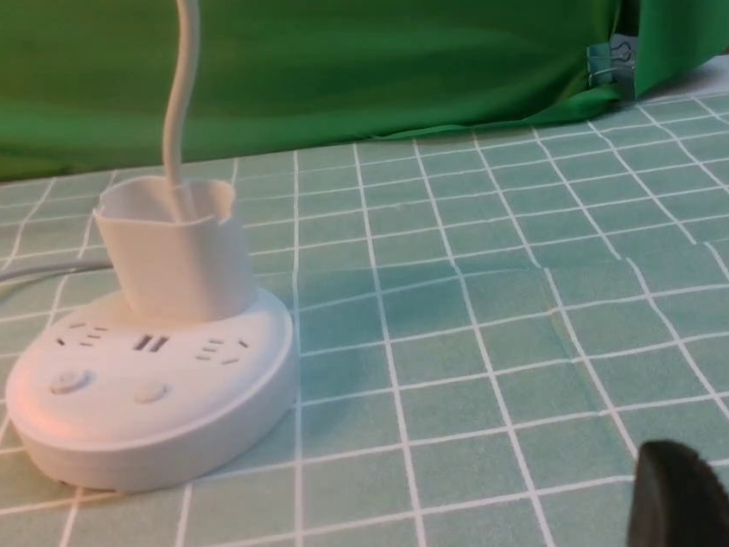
Q1. For the point at x=213, y=21 and the point at x=651, y=288, how much farther from the camera is the first? Roughly is fine.
A1. 176 mm.

Q2. How big is the depth gap between the point at x=503, y=15 and the point at x=565, y=216? Roughly is fine.
A2. 103 mm.

Q3. depth from camera for the point at x=419, y=206
Roughly is fine.
A3. 539 mm.

Q4. Looking at this photo, would you say the point at x=92, y=466 is nearer to the camera than the point at x=79, y=244?
A4. Yes.

Q5. Compute the norm of the vector from the point at x=213, y=21 to the point at x=565, y=216. Roughly is fine.
A5. 304 mm.

